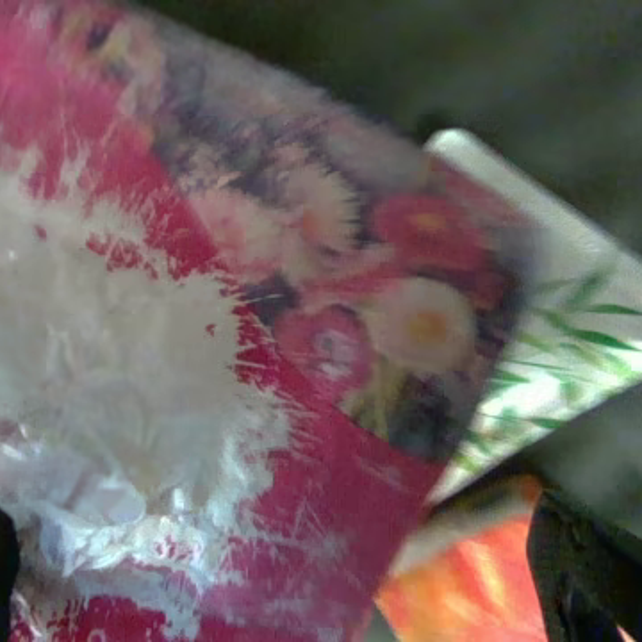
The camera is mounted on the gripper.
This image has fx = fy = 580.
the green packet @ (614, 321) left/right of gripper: Right.
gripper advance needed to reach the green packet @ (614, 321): 6.3 centimeters.
